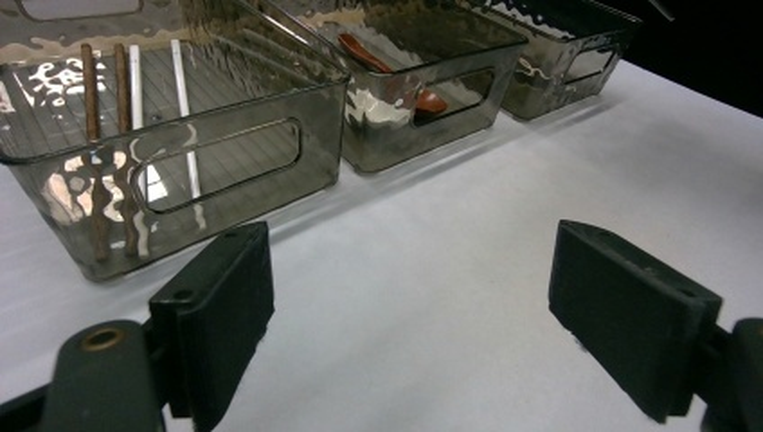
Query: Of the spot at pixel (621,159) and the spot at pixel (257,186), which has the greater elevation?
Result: the spot at pixel (257,186)
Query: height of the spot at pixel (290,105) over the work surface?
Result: about 70 millimetres
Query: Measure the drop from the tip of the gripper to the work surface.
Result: about 92 millimetres
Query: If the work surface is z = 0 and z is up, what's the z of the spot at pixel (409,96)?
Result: about 59 millimetres
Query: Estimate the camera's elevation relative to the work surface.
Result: about 175 millimetres
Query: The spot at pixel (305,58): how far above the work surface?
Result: about 65 millimetres
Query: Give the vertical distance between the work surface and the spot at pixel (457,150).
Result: about 0 millimetres
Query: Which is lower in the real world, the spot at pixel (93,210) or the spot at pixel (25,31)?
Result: the spot at pixel (25,31)
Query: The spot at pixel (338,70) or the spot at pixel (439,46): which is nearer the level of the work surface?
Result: the spot at pixel (439,46)
